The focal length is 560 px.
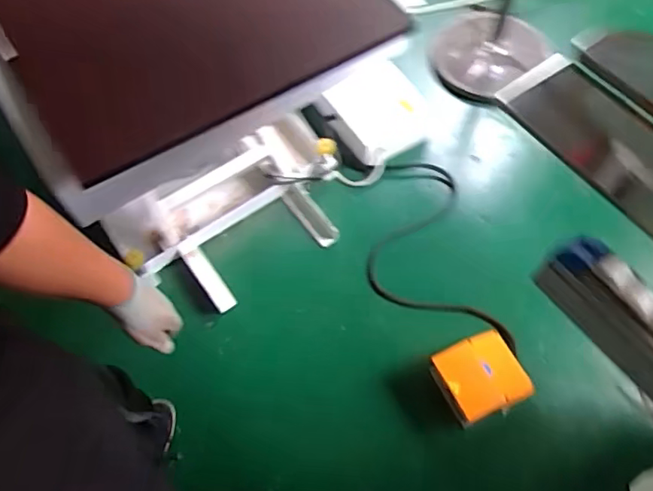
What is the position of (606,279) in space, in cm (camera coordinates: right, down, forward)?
(33.0, 4.0, 65.8)

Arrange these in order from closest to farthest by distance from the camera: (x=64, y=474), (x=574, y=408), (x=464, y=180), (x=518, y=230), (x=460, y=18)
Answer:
(x=64, y=474), (x=574, y=408), (x=518, y=230), (x=464, y=180), (x=460, y=18)

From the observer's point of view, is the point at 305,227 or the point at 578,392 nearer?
the point at 578,392

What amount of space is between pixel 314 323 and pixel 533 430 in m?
0.658

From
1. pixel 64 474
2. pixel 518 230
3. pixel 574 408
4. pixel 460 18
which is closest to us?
pixel 64 474

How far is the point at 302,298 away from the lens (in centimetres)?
167.9

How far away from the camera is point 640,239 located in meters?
1.434

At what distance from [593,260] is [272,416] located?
1122 mm

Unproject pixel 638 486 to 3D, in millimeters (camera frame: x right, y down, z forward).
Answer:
(568, 439, 1018)

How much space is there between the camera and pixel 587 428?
144.0cm

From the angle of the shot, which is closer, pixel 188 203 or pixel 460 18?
pixel 188 203

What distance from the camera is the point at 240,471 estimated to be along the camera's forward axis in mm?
1490

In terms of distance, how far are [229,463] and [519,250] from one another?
102.2cm

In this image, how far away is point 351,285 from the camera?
1692mm

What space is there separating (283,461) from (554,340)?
806 millimetres

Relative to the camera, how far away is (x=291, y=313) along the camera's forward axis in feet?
5.425

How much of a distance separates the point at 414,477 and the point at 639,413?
586 millimetres

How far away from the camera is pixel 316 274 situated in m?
1.712

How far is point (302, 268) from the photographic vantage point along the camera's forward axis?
1.723 meters

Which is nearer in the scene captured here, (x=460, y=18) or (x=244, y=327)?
(x=244, y=327)

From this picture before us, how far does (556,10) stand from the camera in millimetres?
2294

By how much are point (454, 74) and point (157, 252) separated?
1.244 m

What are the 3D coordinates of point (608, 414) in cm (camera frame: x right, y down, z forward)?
(72.2, 43.3, 143.2)
